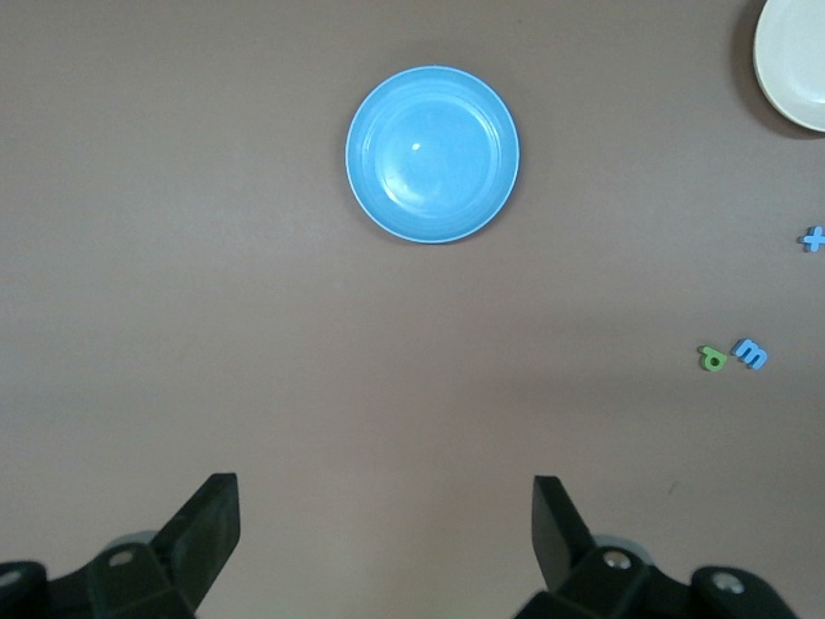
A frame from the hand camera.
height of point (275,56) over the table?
about 0.0cm
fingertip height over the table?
about 45.8cm
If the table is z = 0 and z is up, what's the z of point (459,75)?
about 2.5cm
